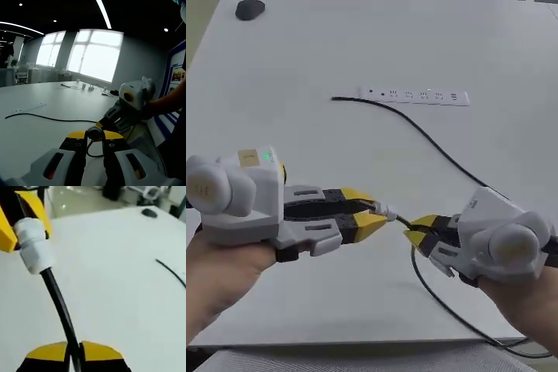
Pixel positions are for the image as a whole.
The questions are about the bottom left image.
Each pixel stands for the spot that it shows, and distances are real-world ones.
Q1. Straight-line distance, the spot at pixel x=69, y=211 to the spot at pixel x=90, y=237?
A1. About 2231 mm.

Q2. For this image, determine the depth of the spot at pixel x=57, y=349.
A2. About 92 mm.

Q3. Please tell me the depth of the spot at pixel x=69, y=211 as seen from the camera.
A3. About 2571 mm.

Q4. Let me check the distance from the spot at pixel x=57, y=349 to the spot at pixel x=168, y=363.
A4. About 297 mm.

